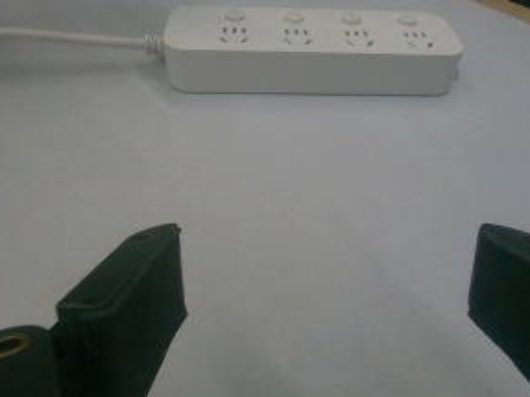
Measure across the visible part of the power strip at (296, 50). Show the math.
Actual span ≈ 19.4 cm
Edge pixels: (163, 48), (460, 53)
Apparent span = √((460 - 163)² + (53 - 48)²) = 297 px
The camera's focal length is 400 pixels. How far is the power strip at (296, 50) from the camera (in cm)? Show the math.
Distance from the camera = focal length × actual span / apparent span = 400 × 19.4 / 297 = 26.1 cm
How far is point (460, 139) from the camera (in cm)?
25.5
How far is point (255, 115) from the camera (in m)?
0.259
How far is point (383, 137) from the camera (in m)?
0.251
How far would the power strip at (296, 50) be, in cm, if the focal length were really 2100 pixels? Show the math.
Distance from the camera = focal length × actual span / apparent span = 2100 × 19.4 / 297 = 137.2 cm
